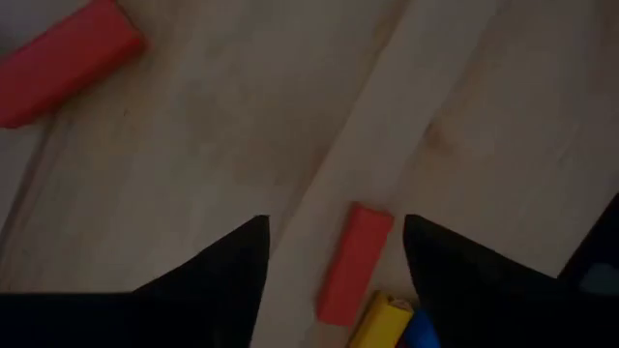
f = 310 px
<question>Scrolling through this picture from its upper end, which of the yellow block at <388, 317> or the long red block at <89, 43> do you come across first?</question>
<answer>The long red block.</answer>
<question>Does nudging the long red block at <89, 43> on its right side, as the camera sees it, move it closer or farther, relative to the yellow block at <388, 317>?</question>
<answer>Farther.</answer>
<question>A hand reaching in from which edge of the photo is more likely to knock the long red block at <89, 43>, right or left?</question>
<answer>Left.</answer>
